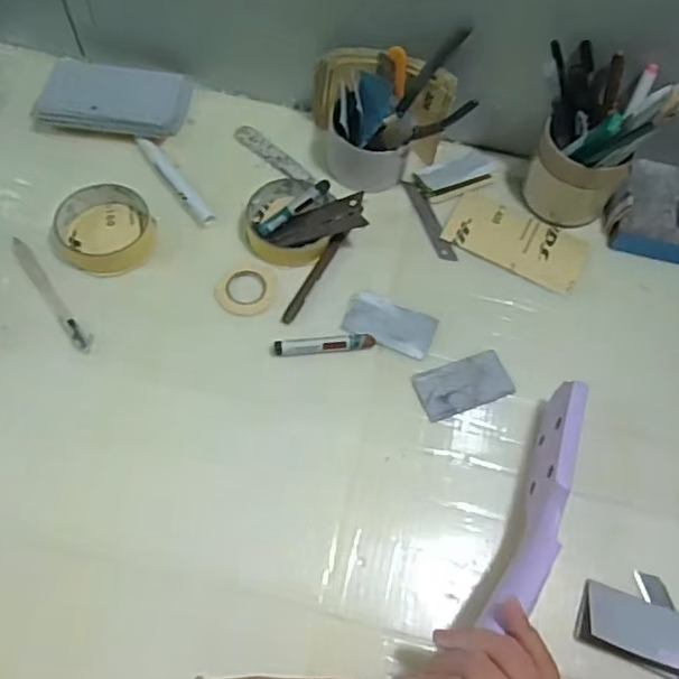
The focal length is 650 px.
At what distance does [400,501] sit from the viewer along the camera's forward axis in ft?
1.596

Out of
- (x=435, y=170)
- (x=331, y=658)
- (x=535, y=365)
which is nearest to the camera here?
(x=331, y=658)

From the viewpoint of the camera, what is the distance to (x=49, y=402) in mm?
512

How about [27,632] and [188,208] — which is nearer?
[27,632]

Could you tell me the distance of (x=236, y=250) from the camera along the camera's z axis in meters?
0.573

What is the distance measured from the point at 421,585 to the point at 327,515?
82 mm

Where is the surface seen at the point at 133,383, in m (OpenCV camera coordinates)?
(-0.164, 0.035, 0.517)

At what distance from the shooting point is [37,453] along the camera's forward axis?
19.64 inches

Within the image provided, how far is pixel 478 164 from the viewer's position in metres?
0.637

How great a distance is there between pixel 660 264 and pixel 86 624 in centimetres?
55.9

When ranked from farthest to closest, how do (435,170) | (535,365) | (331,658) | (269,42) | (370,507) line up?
1. (269,42)
2. (435,170)
3. (535,365)
4. (370,507)
5. (331,658)

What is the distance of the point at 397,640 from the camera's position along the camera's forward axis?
0.443 m

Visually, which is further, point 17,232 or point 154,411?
point 17,232

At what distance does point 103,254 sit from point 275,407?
0.677 feet

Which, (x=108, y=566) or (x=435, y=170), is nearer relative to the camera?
(x=108, y=566)

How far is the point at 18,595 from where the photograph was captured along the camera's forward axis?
45.8cm

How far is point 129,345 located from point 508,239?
347 mm

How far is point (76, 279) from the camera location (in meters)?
0.551

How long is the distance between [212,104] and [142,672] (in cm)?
50.6

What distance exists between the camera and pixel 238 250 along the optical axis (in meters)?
0.573

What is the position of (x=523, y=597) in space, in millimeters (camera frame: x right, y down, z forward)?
(113, 158, 398)

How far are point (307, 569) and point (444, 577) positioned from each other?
0.098 m

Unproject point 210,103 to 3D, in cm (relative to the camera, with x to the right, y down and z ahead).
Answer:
(-12.9, -23.6, 64.9)
